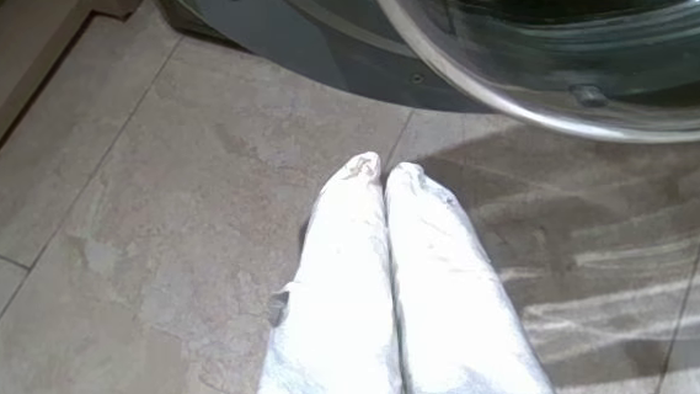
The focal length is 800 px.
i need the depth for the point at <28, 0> approx. 110.3cm
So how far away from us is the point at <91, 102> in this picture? approx. 105.2cm
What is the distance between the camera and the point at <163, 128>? approx. 100.7cm
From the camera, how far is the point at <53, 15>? approx. 108.3cm
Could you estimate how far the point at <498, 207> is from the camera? approx. 86.5cm
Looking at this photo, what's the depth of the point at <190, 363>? approx. 83.0cm
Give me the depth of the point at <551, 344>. approx. 77.8cm
